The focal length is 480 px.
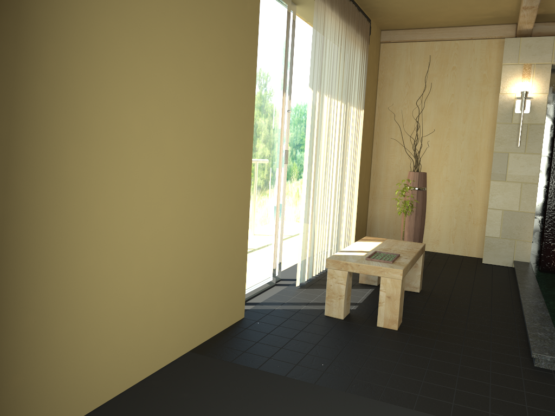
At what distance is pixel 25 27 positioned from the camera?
5.08 ft

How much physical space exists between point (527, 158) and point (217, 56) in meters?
3.87

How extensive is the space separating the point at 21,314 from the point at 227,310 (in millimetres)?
1478

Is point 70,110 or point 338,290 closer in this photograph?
point 70,110

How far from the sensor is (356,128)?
510 cm

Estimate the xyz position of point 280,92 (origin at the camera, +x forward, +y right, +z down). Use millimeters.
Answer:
(3791, 24, -851)

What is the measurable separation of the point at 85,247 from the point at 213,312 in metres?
1.12

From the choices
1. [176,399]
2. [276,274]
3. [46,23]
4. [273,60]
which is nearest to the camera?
[46,23]

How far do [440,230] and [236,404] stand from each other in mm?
4299

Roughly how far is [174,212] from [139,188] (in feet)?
0.97

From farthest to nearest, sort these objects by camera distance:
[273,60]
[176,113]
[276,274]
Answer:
1. [276,274]
2. [273,60]
3. [176,113]

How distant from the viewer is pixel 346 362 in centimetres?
258

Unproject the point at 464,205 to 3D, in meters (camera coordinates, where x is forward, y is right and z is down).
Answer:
(5.66, 2.20, 0.06)

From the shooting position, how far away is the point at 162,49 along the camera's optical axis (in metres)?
2.18

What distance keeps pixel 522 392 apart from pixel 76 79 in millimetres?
2449

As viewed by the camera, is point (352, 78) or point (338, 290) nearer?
point (338, 290)

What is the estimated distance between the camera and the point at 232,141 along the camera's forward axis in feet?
9.30

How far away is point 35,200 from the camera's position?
1.64 metres

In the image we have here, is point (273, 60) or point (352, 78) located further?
point (352, 78)

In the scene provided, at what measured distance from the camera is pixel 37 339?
1702mm

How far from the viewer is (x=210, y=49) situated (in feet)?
8.29

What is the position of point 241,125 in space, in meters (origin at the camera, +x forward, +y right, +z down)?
(2.91, -0.22, -0.46)

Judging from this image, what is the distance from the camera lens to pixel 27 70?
5.16 ft
